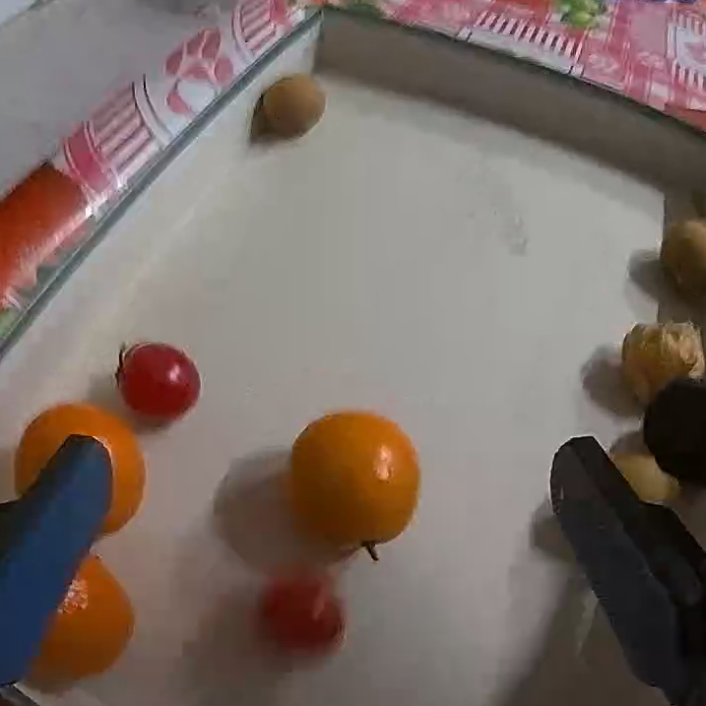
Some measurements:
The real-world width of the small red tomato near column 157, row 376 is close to 2.5 centimetres.
